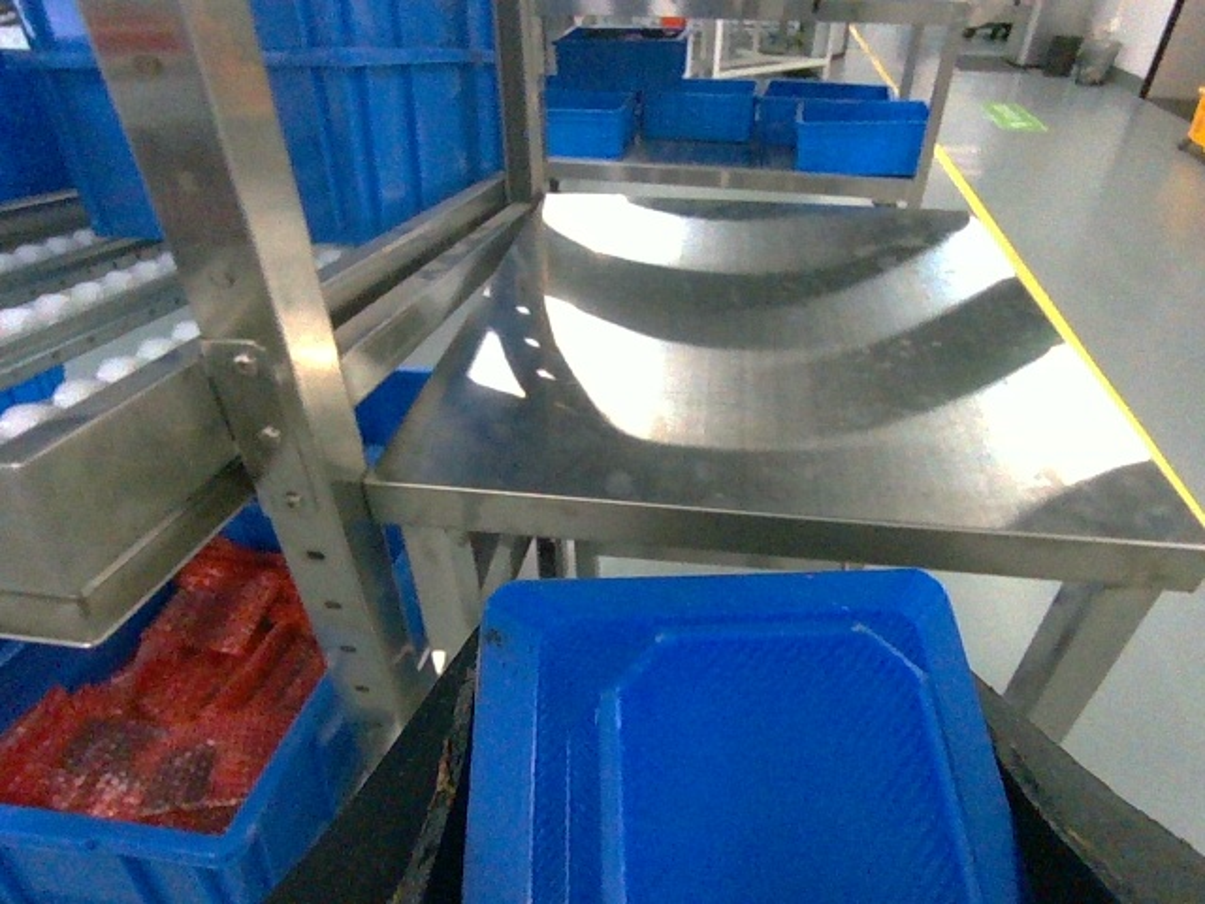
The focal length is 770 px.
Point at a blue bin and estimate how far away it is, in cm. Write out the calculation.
Position in the image: (735, 756)
Edge pixels: (473, 736), (987, 736)
Size in pixels = 987 - 473 = 514 px
Real size ≈ 4.6 cm
Distance = focal length · real size / size in pixels = 770 · 4.6 / 514 = 6.9 cm
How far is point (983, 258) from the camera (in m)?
0.839
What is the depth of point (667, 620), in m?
0.071
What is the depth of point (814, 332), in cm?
69.8
